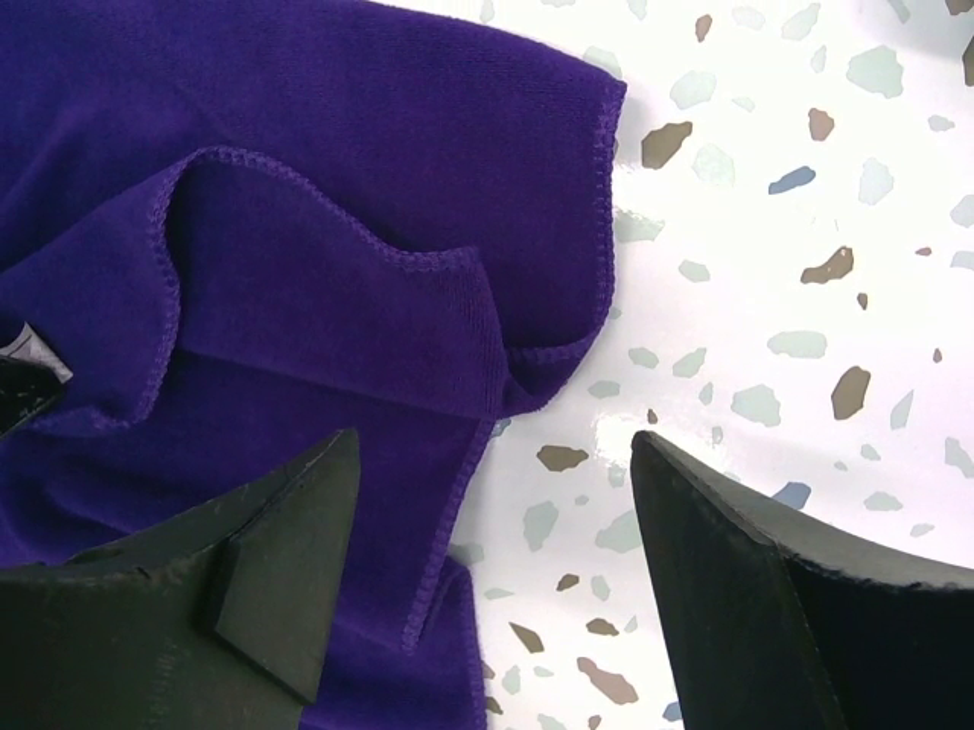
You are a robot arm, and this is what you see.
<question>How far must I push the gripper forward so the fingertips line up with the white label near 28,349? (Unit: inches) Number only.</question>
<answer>2.5</answer>
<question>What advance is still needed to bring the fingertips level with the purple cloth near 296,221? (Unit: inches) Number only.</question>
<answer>3.6</answer>
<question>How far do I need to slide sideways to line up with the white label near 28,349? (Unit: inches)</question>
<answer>6.7 left</answer>
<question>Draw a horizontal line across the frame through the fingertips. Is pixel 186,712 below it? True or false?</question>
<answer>True</answer>
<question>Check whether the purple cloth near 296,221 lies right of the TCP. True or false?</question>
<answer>False</answer>
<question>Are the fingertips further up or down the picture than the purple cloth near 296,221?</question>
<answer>Down</answer>
